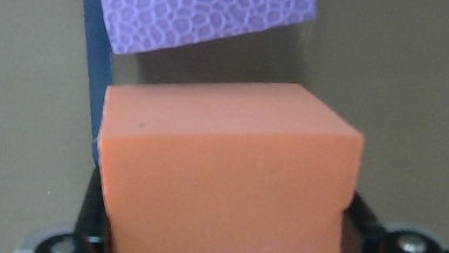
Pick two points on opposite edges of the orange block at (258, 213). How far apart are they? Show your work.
Real size ≈ 5.4 cm
Edges: (108, 213), (342, 213)
Apparent size = 342 − 108 = 234 px
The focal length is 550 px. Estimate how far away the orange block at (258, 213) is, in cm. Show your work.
Distance = focal length × real size ÷ apparent size = 550 × 5.4 ÷ 234 = 12.7 cm
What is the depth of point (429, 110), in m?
0.222
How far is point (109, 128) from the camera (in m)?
0.127
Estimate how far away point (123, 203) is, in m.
0.125
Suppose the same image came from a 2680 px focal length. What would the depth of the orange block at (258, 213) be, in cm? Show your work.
Distance = focal length × real size ÷ apparent size = 2680 × 5.4 ÷ 234 = 61.8 cm
